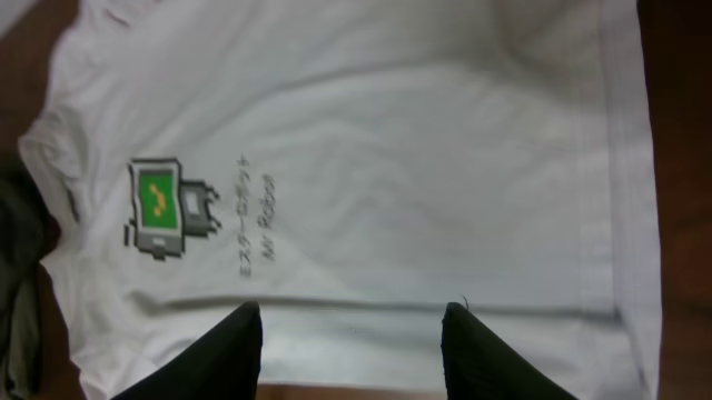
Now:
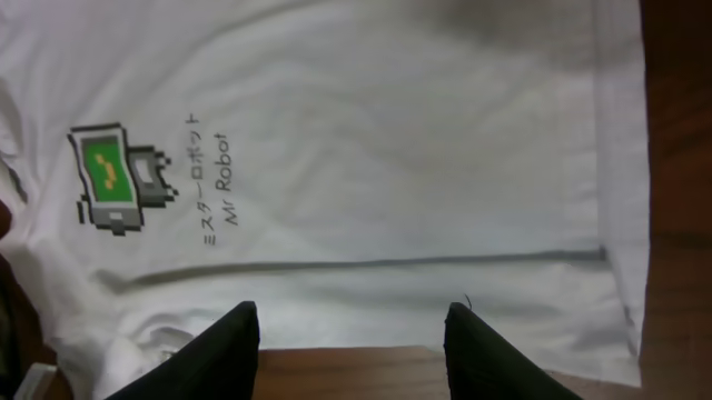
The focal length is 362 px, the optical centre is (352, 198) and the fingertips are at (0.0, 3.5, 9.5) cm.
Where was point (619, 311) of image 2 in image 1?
[633, 373]
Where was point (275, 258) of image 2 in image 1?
[305, 294]
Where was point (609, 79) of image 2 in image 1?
[622, 157]
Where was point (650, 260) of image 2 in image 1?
[663, 325]
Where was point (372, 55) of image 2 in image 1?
[413, 120]
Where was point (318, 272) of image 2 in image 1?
[345, 311]
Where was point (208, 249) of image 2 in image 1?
[242, 280]
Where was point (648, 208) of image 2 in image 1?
[659, 275]
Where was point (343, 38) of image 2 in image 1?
[389, 104]
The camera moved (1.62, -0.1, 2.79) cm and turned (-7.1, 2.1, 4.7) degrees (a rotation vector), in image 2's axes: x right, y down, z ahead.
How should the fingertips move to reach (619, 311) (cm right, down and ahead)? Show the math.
In image 1: (633, 373)
Lens distortion: small
Corrected for the turn = (633, 373) rotated by (7.1, -2.1, -4.7) degrees = (611, 296)
Shift in y = 296 - 311 = -15 px
Pixels from centre = 296 - 198 = 98 px
Depth = (focal length × move down - pixels from centre × move ahead) / shift = (362 × (-0.1) - 98 × 2.79) / (-15) = (-36.2 - 273.42) / (-15) = -309.62 / (-15) = 20.6 cm
Right of the camera ≈ 15.4 cm
Down from the camera ≈ 6.5 cm
Offset = (right, down, depth) - fingertips = (15.4, 6.5, 20.6) - (0.0, 3.5, 9.5) = (15.4, 3.0, 11.1) cm
Is that point where the fingertips would close? no
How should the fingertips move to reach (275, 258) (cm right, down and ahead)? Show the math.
In image 1: (305, 294)
Lens distortion: small
Corrected for the turn = (305, 294) rotated by (7.1, -2.1, -4.7) degrees = (299, 252)
Shift in x = 299 - 275 = 24 px
Pixels from centre = 299 - 352 = -53 px
Depth = (focal length × move right - pixels from centre × move ahead) / shift = (362 × 1.62 - (-53) × 2.79) / 24 = (586.44 - (-147.87)) / 24 = 734.31 / 24 = 30.6 cm
Right of the camera = (x - centre x) × depth / focal length = (275 - 352) × 30.6 / 362 = -6.5 cm
Down from the camera = (y - centre y) × depth / focal length = (258 - 198) × 30.6 / 362 = 5.1 cm
Offset = (right, down, depth) - fingertips = (-6.5, 5.1, 30.6) - (0.0, 3.5, 9.5) = (-6.5, 1.6, 21.1) cm
Is that point where the fingertips would close? no
